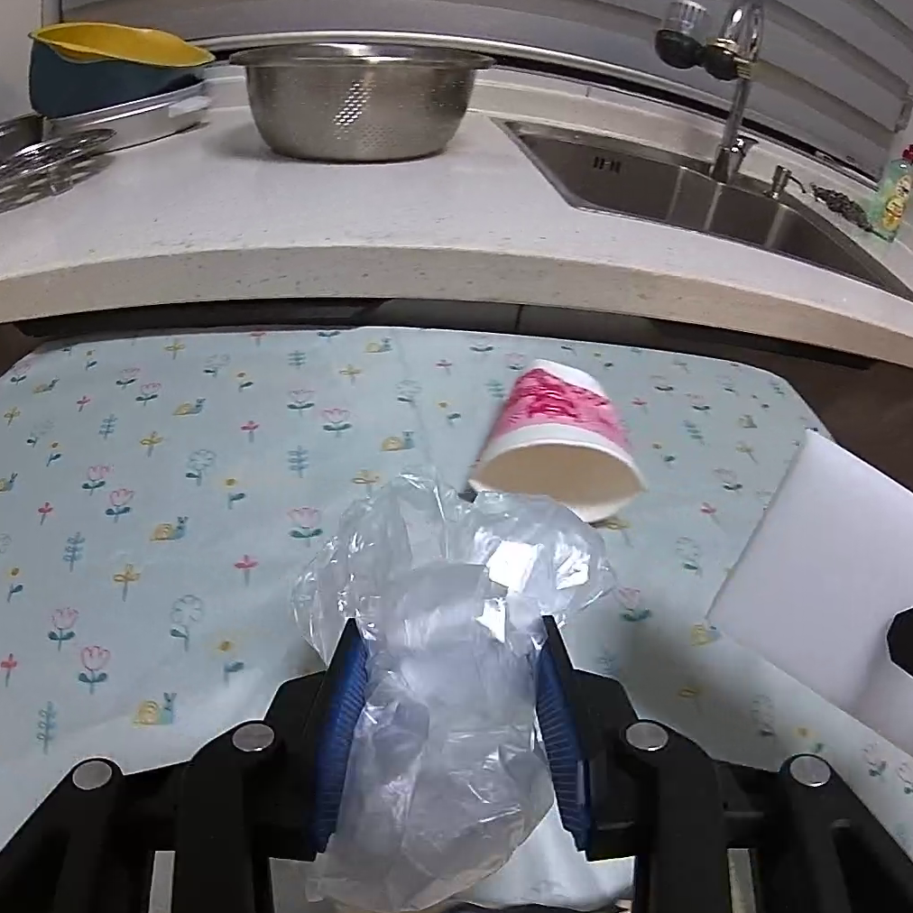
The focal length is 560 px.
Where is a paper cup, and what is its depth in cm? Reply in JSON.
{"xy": [558, 440], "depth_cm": 25.4}
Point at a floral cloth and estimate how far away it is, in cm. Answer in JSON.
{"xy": [96, 562], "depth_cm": 24.0}
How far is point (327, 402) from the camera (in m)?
0.333
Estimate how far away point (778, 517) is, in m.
0.145
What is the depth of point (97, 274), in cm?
31.3
